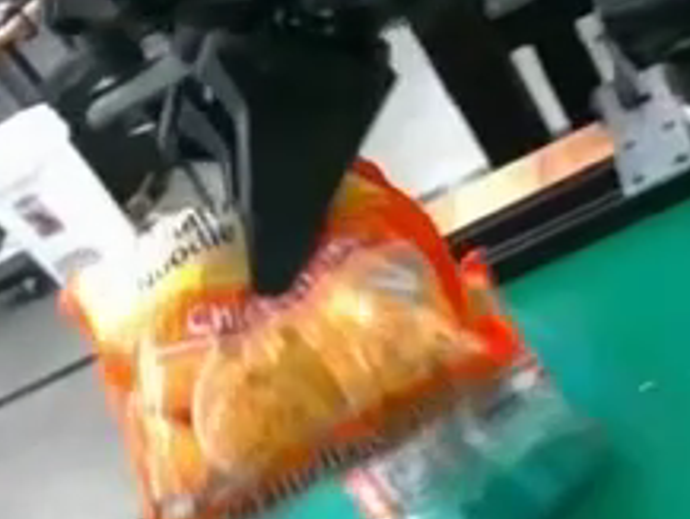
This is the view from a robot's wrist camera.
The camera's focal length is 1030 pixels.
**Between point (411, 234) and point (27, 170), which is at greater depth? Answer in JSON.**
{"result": "point (27, 170)"}

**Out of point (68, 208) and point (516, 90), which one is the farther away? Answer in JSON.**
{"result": "point (68, 208)"}

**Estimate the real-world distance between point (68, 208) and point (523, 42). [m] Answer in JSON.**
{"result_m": 3.1}

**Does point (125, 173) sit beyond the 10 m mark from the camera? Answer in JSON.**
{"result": false}

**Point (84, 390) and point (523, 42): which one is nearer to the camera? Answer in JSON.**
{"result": "point (523, 42)"}

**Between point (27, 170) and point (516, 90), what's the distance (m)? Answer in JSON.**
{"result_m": 3.1}

